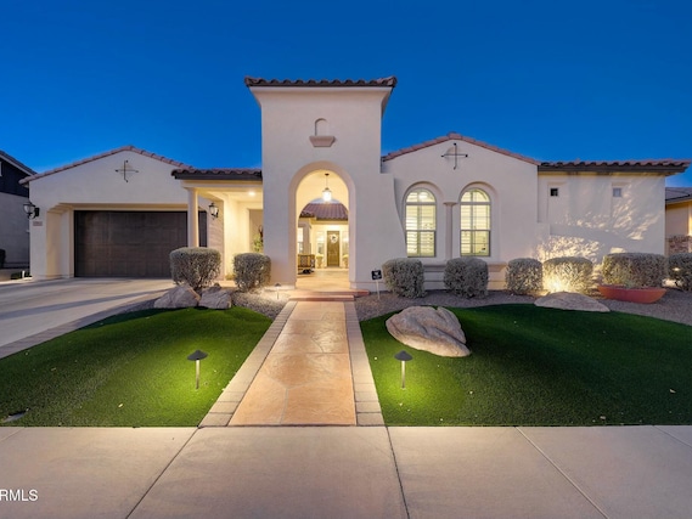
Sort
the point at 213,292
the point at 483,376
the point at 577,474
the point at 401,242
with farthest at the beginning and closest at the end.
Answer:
the point at 401,242, the point at 213,292, the point at 483,376, the point at 577,474

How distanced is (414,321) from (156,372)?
402cm

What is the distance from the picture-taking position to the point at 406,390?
3867mm

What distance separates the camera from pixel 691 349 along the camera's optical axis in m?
5.28

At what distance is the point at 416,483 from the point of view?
239cm

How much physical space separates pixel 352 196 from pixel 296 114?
2994mm

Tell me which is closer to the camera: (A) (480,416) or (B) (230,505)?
(B) (230,505)

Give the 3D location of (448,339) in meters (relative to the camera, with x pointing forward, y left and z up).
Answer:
(4.96, -1.62, -1.28)

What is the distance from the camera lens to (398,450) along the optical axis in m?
2.79

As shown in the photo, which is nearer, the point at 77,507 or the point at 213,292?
the point at 77,507

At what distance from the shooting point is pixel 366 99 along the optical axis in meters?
9.32

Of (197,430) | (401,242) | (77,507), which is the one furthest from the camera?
(401,242)

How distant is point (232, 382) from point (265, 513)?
2.22m

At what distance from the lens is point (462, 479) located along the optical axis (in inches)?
95.5

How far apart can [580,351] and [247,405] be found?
5173 mm

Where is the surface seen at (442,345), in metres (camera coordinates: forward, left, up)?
(4.90, -1.50, -1.35)

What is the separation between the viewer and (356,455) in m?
2.70

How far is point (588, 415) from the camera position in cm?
343

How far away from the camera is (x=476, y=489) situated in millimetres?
2328

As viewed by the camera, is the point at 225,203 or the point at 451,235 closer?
the point at 451,235

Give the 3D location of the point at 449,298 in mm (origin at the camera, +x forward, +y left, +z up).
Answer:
(8418, -2780, -1047)

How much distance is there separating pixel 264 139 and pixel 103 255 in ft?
33.4

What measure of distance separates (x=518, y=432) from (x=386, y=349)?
2.28 meters
